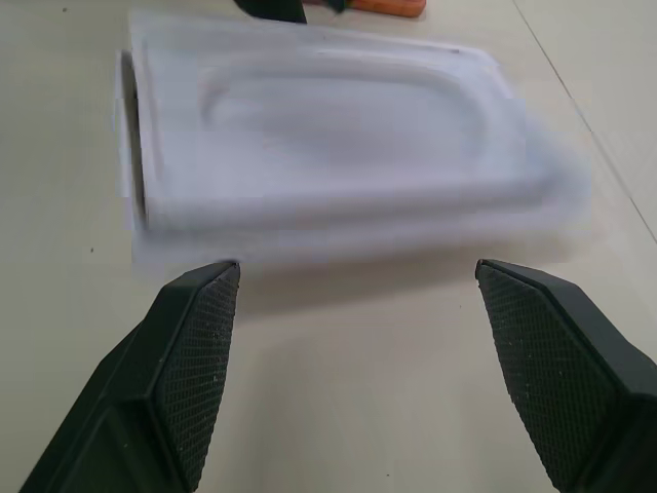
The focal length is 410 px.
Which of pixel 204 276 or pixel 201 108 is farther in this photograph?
pixel 201 108

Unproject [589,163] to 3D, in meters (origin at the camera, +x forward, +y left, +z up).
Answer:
(0.251, -0.167, 0.052)

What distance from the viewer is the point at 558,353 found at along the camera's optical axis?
0.221 ft

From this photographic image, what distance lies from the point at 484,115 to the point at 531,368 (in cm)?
14.6

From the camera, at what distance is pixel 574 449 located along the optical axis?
6.4 cm

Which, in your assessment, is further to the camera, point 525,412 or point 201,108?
point 201,108

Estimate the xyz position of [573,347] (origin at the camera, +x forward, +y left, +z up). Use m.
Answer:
(0.064, -0.040, -0.016)

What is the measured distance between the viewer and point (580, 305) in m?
0.07

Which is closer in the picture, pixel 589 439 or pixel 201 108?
pixel 589 439

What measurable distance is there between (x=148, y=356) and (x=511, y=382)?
71 millimetres

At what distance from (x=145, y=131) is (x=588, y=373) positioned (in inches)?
5.29

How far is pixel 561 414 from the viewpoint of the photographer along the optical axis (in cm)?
6.7

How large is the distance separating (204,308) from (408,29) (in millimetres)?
268

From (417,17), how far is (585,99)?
136mm

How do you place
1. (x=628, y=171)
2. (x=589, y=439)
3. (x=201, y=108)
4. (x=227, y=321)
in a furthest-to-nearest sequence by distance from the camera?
1. (x=628, y=171)
2. (x=201, y=108)
3. (x=227, y=321)
4. (x=589, y=439)

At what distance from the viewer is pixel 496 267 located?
0.09m

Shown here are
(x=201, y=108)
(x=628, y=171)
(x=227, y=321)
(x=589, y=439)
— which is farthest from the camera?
(x=628, y=171)

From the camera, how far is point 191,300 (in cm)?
7.1

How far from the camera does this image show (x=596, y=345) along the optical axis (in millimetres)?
61

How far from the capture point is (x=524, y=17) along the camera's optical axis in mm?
328

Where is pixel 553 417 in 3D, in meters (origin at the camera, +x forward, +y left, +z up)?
(0.069, -0.040, -0.030)

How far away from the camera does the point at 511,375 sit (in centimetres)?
8.5
